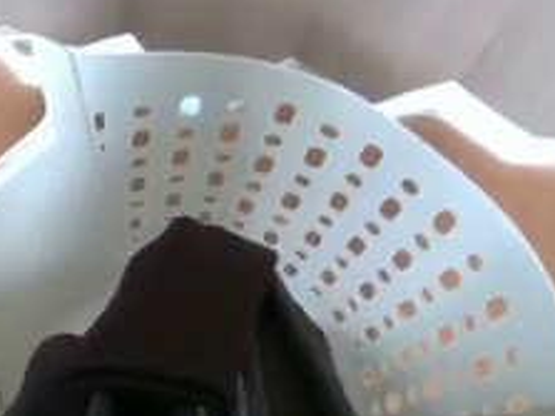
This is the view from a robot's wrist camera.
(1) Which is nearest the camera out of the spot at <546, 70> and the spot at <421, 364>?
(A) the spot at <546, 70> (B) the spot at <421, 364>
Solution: B
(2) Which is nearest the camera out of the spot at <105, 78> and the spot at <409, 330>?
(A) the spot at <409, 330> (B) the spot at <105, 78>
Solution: B
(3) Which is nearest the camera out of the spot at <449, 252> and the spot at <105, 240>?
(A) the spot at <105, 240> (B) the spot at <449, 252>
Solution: B
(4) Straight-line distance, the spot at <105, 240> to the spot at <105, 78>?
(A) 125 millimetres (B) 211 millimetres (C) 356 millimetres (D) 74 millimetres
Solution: B
